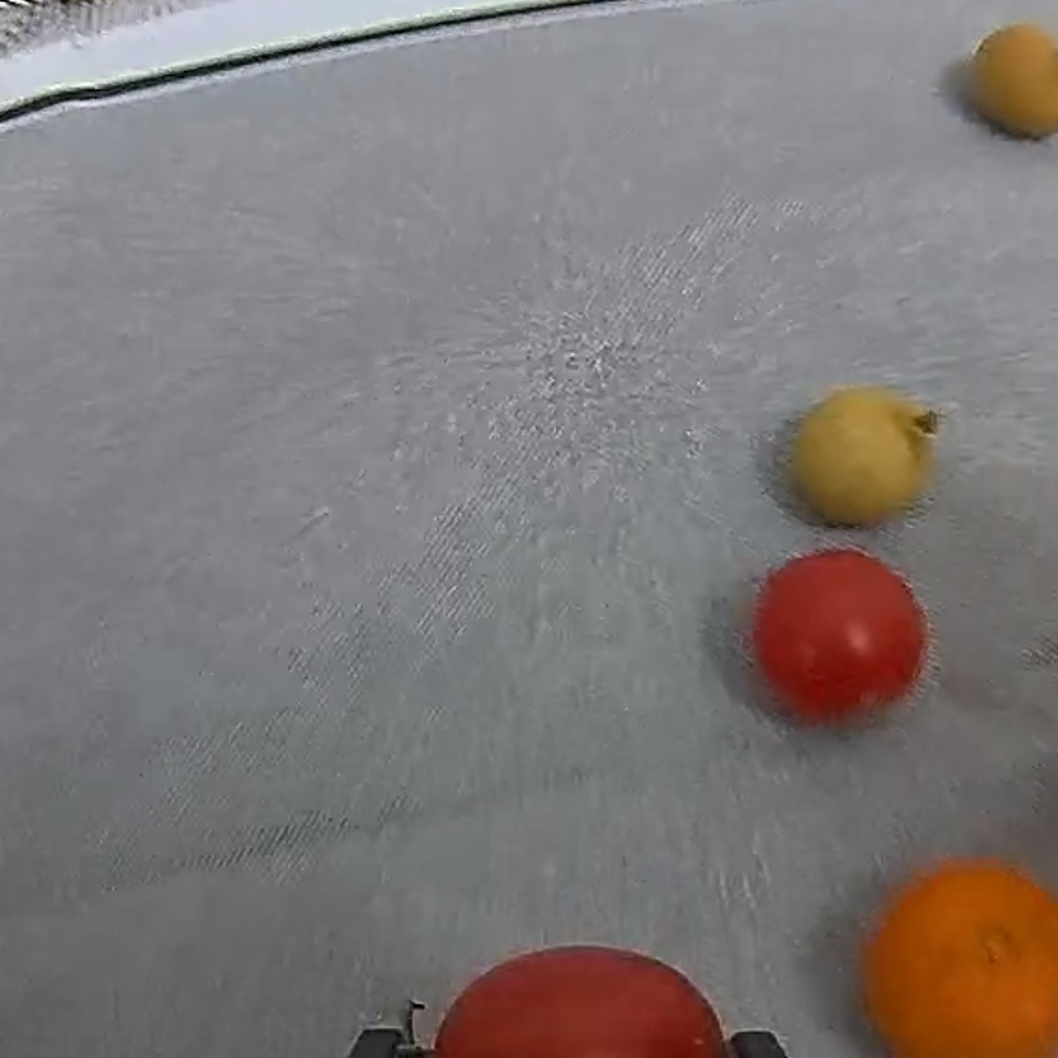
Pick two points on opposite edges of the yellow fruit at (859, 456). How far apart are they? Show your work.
True size ≈ 2.5 cm
Endpoints: (795, 445), (928, 469)
Size in pixels = sqrt((928 - 795)^2 + (469 - 445)^2) = 135 px
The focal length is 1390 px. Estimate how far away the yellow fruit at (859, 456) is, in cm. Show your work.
Depth = focal length * true size / size in pixels = 1390 * 2.5 / 135 = 25.7 cm
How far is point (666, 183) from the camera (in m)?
0.292
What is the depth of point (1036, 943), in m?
0.211
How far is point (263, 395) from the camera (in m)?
0.272
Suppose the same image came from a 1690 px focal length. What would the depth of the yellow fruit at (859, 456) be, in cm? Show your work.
Depth = focal length * true size / size in pixels = 1690 * 2.5 / 135 = 31.3 cm
